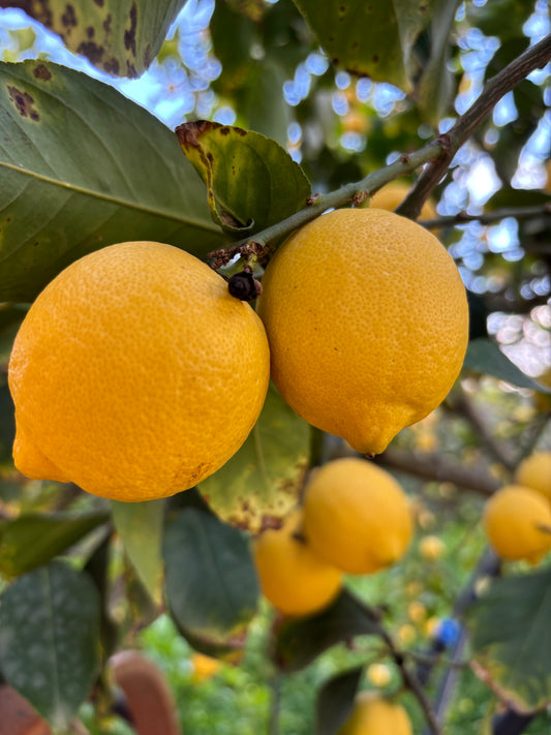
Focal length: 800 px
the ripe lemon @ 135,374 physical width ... 7.2 cm
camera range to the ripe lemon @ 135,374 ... 20.5 cm
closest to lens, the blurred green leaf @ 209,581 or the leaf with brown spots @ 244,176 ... the leaf with brown spots
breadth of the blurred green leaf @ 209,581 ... 4.8 cm
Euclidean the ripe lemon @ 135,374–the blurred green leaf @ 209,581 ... 23.6 cm
